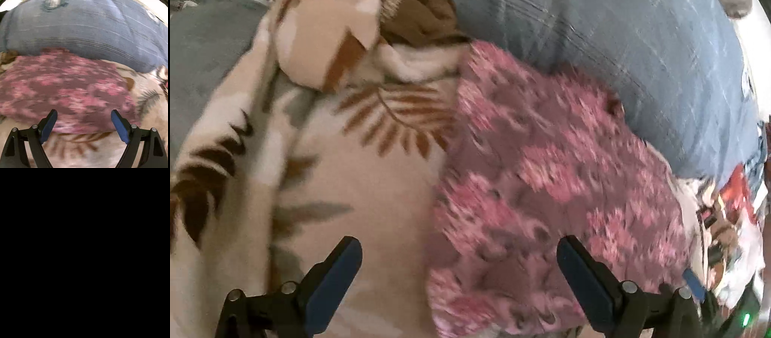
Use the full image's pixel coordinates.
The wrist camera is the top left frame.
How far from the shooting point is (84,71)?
9.05 inches

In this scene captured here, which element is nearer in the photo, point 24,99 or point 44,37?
point 24,99

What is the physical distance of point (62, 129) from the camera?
0.111m

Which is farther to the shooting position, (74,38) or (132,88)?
(74,38)

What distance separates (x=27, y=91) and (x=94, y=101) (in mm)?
144

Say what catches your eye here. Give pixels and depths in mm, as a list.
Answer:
- big blue checked pillow (82, 32): 273 mm

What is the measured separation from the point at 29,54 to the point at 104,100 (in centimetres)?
38.8

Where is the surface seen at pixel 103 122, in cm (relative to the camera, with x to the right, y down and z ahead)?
(3.5, 6.9, 12.9)

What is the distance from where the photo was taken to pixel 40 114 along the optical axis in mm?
115

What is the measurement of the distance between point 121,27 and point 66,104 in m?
0.354

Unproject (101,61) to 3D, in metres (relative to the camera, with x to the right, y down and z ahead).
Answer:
(0.068, -0.088, 0.301)

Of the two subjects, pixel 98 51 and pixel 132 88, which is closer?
pixel 132 88

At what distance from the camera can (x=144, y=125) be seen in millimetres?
132

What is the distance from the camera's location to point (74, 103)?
0.480ft

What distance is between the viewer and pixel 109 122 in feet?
0.425

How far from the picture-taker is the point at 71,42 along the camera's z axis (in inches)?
11.55

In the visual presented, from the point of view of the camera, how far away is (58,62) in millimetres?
256

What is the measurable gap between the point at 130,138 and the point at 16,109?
0.178 metres
